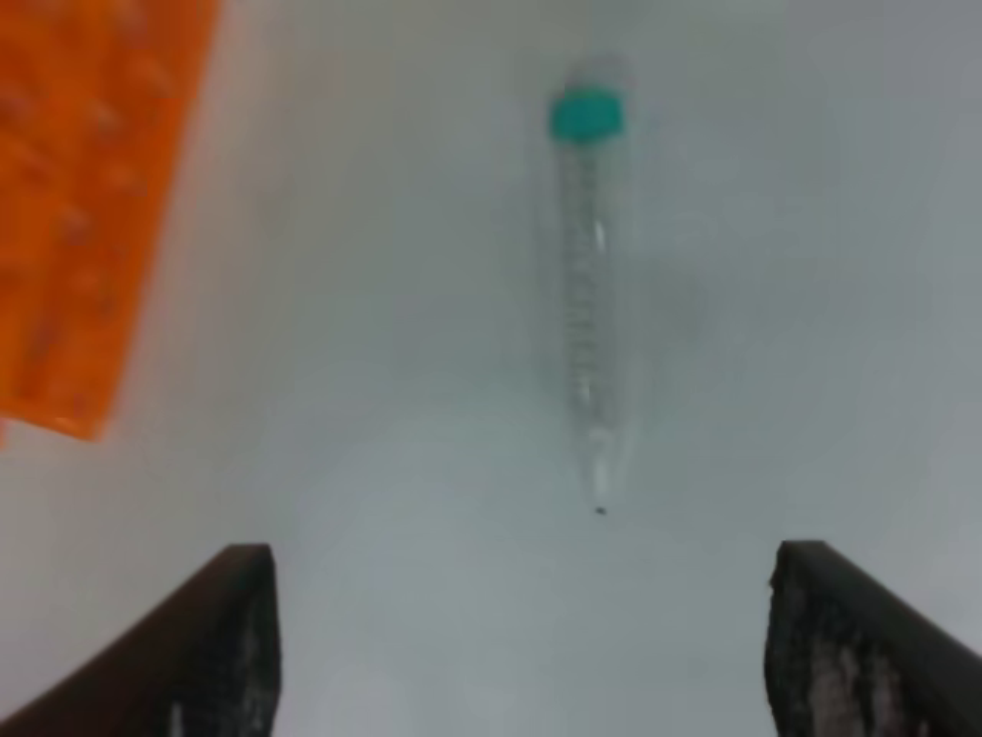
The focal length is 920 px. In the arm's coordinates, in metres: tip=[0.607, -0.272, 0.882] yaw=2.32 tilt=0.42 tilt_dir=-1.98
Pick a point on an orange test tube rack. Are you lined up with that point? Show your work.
Orange test tube rack: pixel (91, 200)
Spot straight below the gripper: (597, 471)
Error right in the image ≈ -0.144 m
Error up in the image ≈ 0.080 m
Image right, in the arm's axes = (cos(yaw), sin(yaw)) = (cos(2.32), sin(2.32)) = (-0.681, 0.732)
Image up, in the arm's axes = (-sin(yaw), cos(yaw)) = (-0.732, -0.681)
Move = error right × image right + error up × image up = -0.144 × (-0.681, 0.732) + 0.080 × (-0.732, -0.681) = (0.040, -0.160) m
Target = tip + move = (0.607, -0.272) + (0.040, -0.160) = (0.647, -0.432) m
Distance to move = √(0.040² + (-0.160)²) = 0.165 m
Lined up (within 0.02 m)? 0.165 ≥ 0.02, so no
